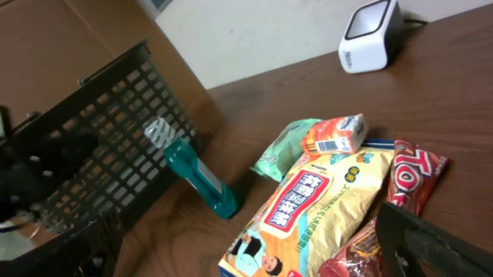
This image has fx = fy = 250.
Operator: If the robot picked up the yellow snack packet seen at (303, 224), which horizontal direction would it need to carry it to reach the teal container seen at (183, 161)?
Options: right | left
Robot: left
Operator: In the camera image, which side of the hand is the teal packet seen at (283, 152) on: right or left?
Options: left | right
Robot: right
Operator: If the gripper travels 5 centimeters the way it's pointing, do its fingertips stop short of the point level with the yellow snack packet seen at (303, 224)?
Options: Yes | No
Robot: Yes
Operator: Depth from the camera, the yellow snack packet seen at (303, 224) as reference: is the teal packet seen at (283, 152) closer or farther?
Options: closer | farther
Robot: farther
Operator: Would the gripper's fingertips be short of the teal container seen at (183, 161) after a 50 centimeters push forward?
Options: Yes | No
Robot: No
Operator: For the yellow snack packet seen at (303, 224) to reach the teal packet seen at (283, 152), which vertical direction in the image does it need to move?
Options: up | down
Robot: up
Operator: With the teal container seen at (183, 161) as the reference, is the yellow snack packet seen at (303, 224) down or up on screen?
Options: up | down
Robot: down
